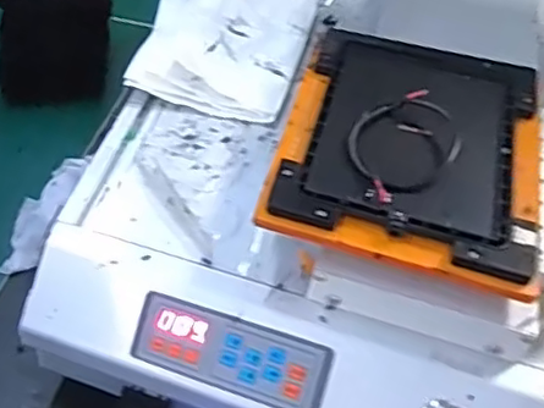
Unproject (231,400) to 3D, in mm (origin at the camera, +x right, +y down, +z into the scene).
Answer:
(-28, 118, 435)

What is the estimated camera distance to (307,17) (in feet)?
2.10

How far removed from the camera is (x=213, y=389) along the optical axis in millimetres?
434

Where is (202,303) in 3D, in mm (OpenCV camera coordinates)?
(-46, 61, 439)

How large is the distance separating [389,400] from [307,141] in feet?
0.52

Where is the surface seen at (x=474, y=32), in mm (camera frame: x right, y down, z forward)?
(156, -140, 614)

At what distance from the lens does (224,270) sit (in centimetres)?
45.0

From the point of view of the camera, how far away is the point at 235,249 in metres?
0.46

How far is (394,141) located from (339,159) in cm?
4.1

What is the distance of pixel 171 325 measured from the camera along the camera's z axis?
43.7cm

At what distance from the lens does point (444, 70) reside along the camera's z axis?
0.53 metres

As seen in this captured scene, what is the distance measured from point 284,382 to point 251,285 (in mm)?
60

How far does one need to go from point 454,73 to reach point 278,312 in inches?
8.45

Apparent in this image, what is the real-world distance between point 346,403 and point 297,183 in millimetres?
130

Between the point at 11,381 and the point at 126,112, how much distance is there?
23.3cm

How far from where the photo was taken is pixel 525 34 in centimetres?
62.2

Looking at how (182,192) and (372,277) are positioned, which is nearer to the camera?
(372,277)

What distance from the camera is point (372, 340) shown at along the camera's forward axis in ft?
1.44

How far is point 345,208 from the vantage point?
41.8 cm
